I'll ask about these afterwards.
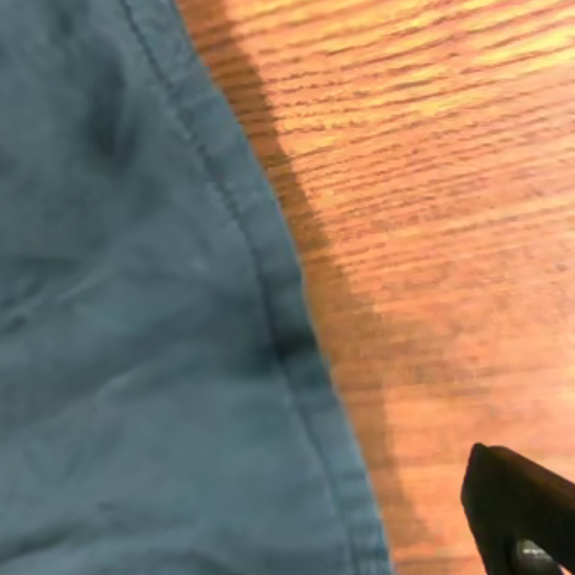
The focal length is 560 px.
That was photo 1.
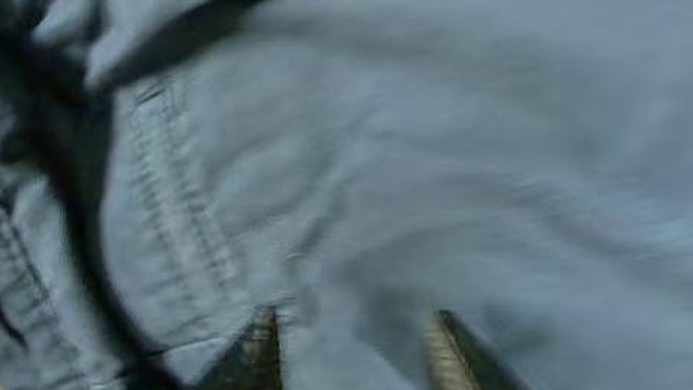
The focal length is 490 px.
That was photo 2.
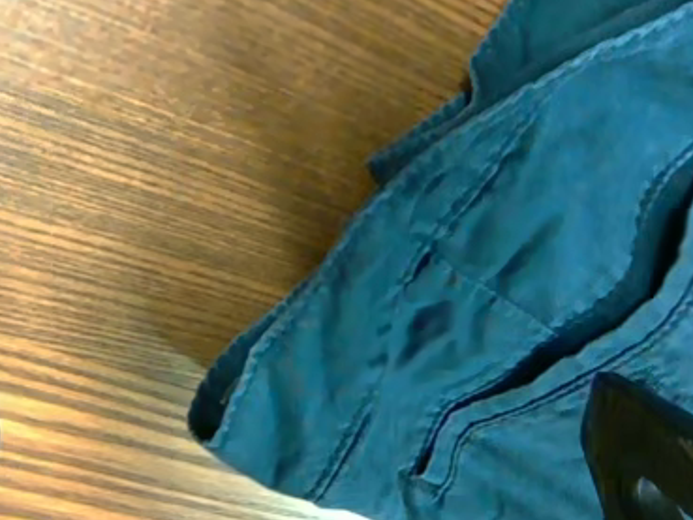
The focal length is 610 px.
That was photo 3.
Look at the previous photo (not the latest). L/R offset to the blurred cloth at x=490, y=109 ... 3.3 cm to the right
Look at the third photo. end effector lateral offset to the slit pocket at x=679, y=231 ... 12.4 cm to the right
